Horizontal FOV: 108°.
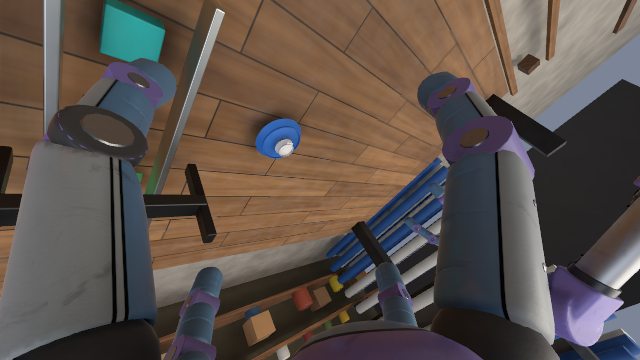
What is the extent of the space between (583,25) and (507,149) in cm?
410.6

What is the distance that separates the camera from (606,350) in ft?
6.22

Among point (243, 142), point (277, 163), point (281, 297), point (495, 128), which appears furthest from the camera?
point (281, 297)

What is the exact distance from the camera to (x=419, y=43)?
1.626 ft

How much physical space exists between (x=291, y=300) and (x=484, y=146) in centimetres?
407.5

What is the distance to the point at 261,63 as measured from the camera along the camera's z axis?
1.196 feet

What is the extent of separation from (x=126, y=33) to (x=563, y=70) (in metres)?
4.93

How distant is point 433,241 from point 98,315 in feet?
1.94

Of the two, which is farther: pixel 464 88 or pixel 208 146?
pixel 208 146

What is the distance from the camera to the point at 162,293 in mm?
2439

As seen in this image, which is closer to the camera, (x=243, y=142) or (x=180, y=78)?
(x=180, y=78)

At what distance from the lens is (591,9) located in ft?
7.76

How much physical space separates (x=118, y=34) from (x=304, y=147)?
37.4cm

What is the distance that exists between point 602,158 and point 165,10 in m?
9.15

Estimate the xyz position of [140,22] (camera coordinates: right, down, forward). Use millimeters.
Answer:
(-187, -164, 243)

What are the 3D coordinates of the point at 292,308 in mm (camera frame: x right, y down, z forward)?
(-420, 1961, 3564)

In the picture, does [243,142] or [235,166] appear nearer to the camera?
[243,142]

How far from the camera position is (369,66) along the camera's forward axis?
18.73 inches

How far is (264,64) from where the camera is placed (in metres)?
0.37

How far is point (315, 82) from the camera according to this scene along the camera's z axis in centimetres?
44.1

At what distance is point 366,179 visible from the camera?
884 mm

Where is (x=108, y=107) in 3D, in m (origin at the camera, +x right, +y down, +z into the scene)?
(-0.070, -0.024, 0.077)

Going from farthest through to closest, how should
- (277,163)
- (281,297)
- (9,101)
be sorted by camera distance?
1. (281,297)
2. (277,163)
3. (9,101)
